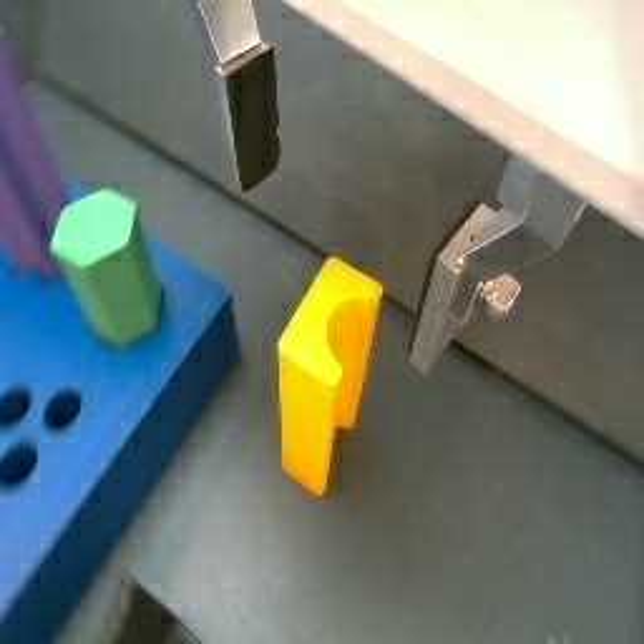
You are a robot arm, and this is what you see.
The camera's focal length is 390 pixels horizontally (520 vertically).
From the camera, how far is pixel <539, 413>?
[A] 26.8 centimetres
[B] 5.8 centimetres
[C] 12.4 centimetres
[A]

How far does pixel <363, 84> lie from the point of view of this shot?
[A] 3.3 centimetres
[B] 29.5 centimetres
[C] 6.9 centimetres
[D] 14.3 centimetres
[B]

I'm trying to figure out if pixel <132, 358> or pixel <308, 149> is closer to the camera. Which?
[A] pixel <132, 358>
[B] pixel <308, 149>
[A]

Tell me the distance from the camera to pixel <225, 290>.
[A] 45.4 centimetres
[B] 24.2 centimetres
[B]

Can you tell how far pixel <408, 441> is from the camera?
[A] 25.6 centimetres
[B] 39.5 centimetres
[A]

